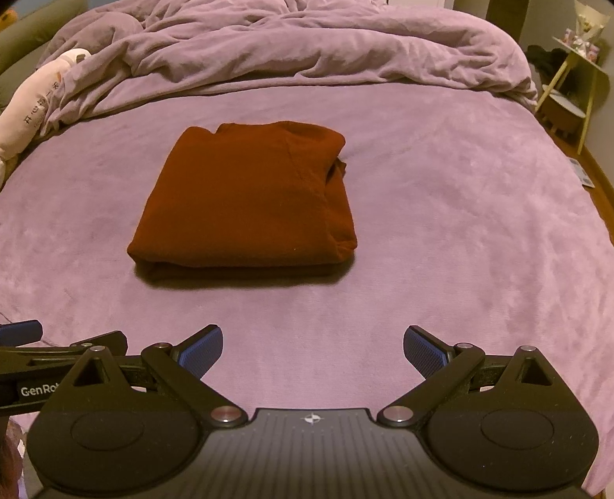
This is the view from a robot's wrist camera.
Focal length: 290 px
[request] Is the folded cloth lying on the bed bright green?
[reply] No, the folded cloth is a rusty reddish-brown.
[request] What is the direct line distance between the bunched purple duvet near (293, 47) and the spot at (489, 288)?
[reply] 23.2 in.
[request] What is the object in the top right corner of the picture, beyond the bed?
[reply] It is a small side table with slim gold-coloured legs.
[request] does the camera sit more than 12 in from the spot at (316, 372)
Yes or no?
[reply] No.
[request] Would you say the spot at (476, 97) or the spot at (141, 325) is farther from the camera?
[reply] The spot at (476, 97).
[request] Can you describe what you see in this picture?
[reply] I see my open black gripper above a bed with a mauve cover, with a folded piece of fabric lying on it, bunched bedding behind it and a small stand off to the side.
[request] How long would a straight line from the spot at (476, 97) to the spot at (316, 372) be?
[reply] 26.5 in.
